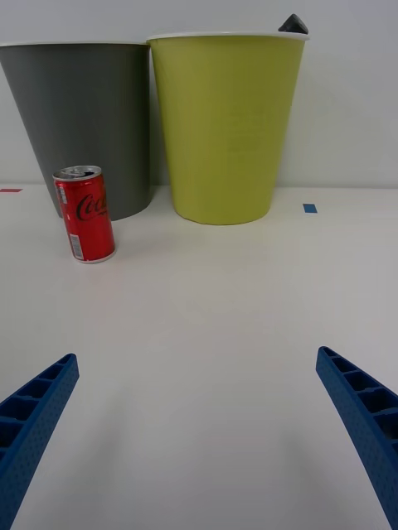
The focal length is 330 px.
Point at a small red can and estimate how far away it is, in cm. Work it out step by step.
Location: (84, 213)
Opposite edges: (75, 167), (97, 260)
Span in pixels = √((97 − 75)² + (260 − 167)²) = 96 px
Real span ≈ 11.0 cm
Distance from the camera = focal length × real span ÷ span in pixels = 330 × 11.0 ÷ 96 = 37.8 cm
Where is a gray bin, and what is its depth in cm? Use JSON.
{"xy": [88, 124], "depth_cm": 41.3}
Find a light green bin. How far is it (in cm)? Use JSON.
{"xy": [226, 124], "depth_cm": 39.3}
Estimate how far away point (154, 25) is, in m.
0.49
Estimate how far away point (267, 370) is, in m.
0.25
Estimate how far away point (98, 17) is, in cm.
49.8
